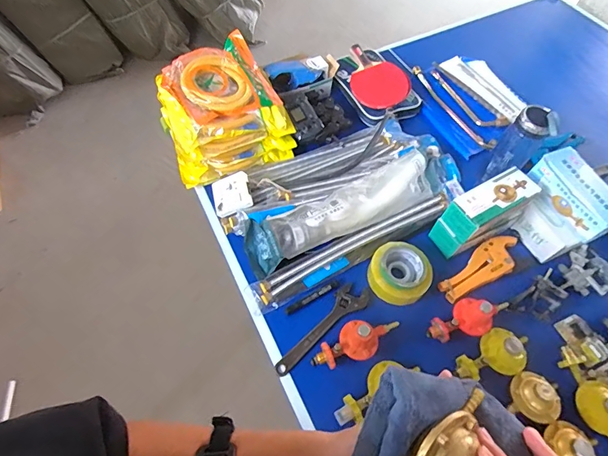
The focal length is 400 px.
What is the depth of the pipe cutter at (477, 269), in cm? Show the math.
Edge pixels: (437, 285), (517, 241)
Real size parallel to the image plane ≈ 20.0 cm
Size in the image = √((517 − 437)² + (285 − 241)²) = 91 px
Distance = focal length × real size / size in the image = 400 × 20.0 / 91 = 87.9 cm
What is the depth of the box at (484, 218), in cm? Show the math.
Edge pixels: (431, 240), (536, 183)
Real size parallel to the image plane ≈ 26.3 cm
Size in the image = √((536 − 431)² + (240 − 183)²) = 119 px
Distance = focal length × real size / size in the image = 400 × 26.3 / 119 = 88.4 cm
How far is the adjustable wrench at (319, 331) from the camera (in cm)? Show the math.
Edge pixels: (274, 367), (368, 287)
Real size parallel to the image plane ≈ 25.0 cm
Size in the image = √((368 − 274)² + (367 − 287)²) = 123 px
Distance = focal length × real size / size in the image = 400 × 25.0 / 123 = 81.3 cm
